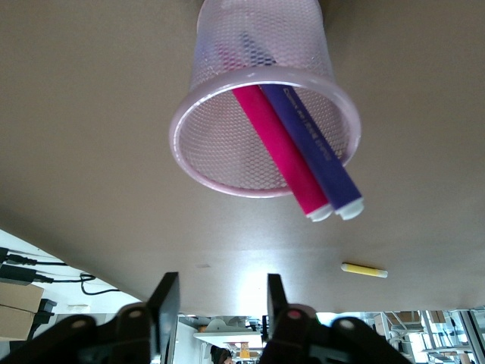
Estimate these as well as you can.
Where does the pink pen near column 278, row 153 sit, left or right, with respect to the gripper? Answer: right
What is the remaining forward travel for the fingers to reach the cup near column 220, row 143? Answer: 0.018 m
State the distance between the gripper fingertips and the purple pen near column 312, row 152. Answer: 0.091 m
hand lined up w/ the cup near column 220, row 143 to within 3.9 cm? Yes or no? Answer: no
